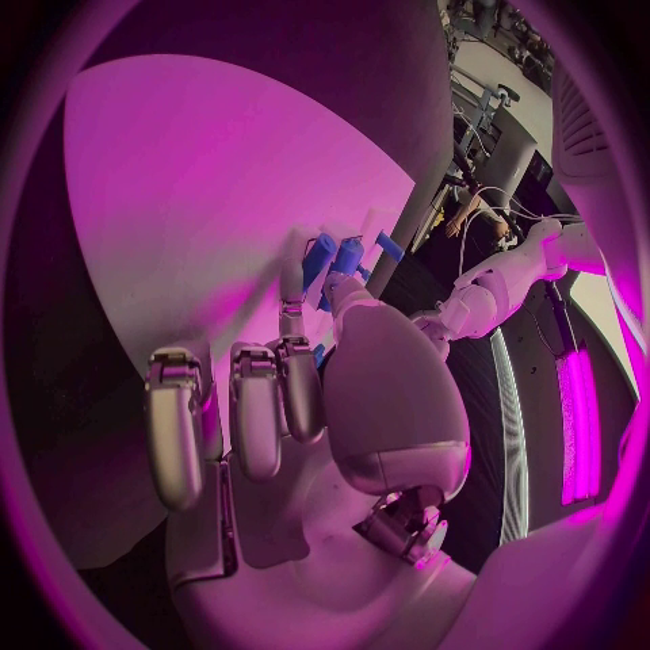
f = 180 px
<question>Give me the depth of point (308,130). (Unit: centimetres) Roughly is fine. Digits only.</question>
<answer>8</answer>
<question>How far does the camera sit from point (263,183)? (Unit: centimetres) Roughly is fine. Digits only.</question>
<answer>8</answer>
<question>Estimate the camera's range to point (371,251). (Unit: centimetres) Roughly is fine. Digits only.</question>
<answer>26</answer>
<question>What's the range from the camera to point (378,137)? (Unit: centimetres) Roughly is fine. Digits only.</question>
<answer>12</answer>
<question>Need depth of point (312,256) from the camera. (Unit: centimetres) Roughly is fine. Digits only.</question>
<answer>12</answer>
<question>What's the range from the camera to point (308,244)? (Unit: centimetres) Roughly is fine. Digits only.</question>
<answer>12</answer>
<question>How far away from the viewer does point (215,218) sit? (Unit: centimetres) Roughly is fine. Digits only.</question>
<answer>7</answer>
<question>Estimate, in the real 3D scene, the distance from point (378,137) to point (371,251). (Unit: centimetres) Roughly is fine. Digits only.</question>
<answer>15</answer>
